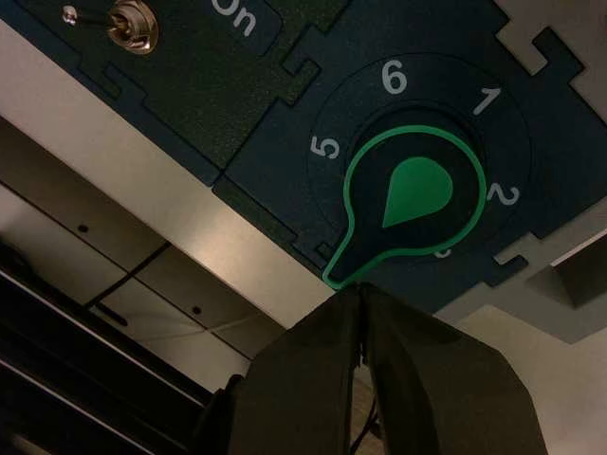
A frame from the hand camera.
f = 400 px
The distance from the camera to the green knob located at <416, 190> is 5 in.
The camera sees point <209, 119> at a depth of 6 in.
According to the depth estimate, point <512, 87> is 4 in from the camera.
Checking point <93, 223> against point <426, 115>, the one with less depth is point <426, 115>.
